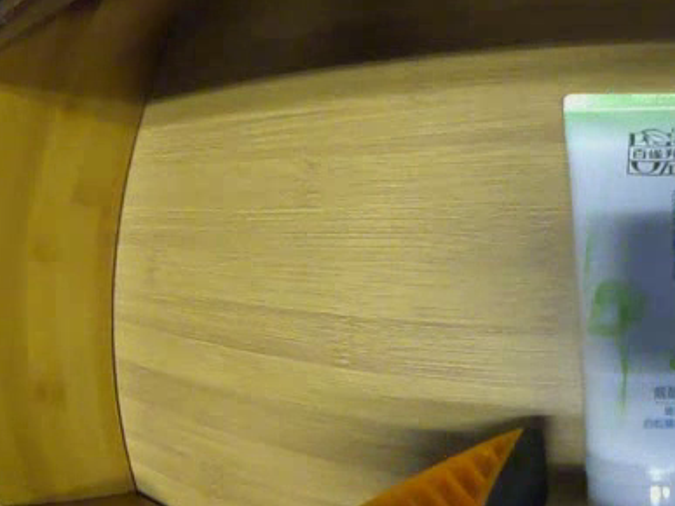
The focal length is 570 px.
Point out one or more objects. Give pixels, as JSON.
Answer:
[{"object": "wooden drawer", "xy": [49, 297]}]

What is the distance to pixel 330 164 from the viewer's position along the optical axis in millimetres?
194

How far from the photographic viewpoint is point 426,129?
0.17 metres

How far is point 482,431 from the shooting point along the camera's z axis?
0.17 m

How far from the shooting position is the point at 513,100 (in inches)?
6.16

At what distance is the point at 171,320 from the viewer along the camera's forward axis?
0.25m

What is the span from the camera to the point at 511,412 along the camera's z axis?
15.9 cm

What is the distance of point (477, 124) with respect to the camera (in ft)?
0.54
